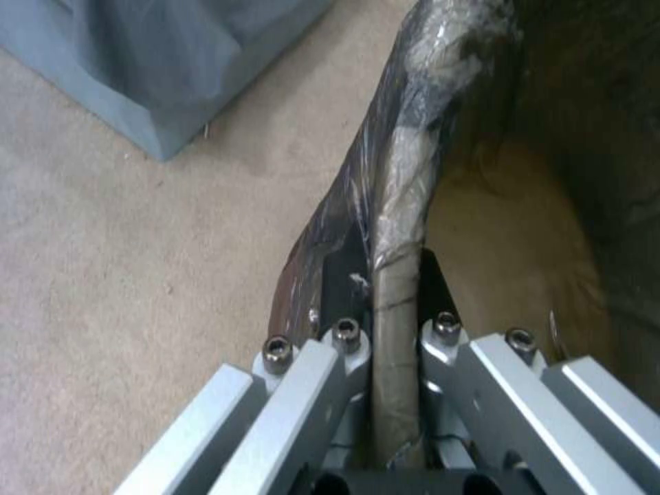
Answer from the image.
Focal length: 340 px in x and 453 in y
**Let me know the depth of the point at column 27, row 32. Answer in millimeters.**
In camera coordinates, the point at column 27, row 32 has a depth of 526 mm.

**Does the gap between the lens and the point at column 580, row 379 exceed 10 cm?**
No.

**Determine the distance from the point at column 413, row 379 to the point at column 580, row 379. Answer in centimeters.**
The Euclidean distance from the point at column 413, row 379 to the point at column 580, row 379 measures 3.7 cm.

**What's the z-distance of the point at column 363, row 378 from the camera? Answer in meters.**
The distance between the lens and the point at column 363, row 378 is 0.092 m.

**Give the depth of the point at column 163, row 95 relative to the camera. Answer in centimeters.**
The depth of the point at column 163, row 95 is 42.0 cm.

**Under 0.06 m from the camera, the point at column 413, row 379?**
No.

